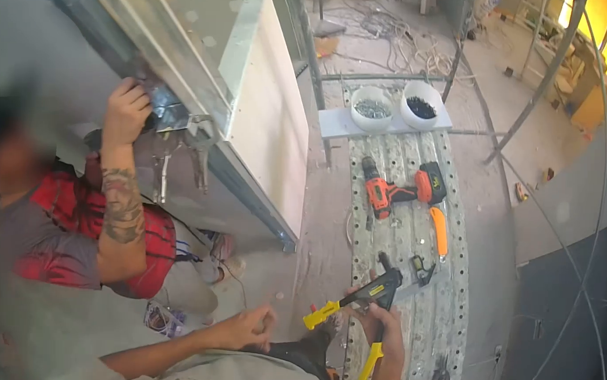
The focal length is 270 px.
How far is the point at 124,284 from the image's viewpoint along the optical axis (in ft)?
2.116

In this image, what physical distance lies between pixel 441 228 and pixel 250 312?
1.911ft

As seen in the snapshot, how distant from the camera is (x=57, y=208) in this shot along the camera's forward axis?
1.434 ft

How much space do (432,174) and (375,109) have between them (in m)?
0.295

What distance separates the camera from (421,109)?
0.861 meters

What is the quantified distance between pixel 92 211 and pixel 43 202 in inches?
6.74

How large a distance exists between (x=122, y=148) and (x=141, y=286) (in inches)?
19.99

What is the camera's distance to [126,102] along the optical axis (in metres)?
0.353

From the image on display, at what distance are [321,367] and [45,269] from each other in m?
0.785

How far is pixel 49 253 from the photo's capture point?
344 millimetres

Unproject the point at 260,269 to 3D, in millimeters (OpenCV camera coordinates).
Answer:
(-245, 467, 1538)

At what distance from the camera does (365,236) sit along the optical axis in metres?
0.784

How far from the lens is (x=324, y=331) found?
126.8cm

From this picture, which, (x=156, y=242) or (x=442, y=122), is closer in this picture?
(x=156, y=242)

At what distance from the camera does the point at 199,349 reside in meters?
0.418

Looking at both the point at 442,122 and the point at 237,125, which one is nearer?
the point at 237,125

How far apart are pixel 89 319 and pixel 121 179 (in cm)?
192.0

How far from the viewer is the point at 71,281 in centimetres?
39.5

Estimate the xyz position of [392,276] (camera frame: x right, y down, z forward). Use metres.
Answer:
(0.179, 0.165, 0.496)

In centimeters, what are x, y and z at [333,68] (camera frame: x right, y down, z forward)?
(27.0, -94.6, 198.2)
